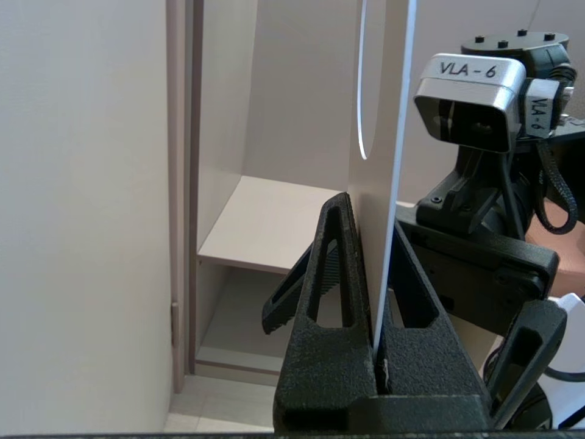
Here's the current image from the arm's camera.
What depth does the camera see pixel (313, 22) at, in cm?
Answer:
114.8
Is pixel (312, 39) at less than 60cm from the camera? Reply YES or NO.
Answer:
NO
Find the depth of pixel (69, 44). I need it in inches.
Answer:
15.8
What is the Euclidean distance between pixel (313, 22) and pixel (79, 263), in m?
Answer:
0.968
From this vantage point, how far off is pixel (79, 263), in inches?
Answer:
18.9
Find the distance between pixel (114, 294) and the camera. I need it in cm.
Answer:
58.4
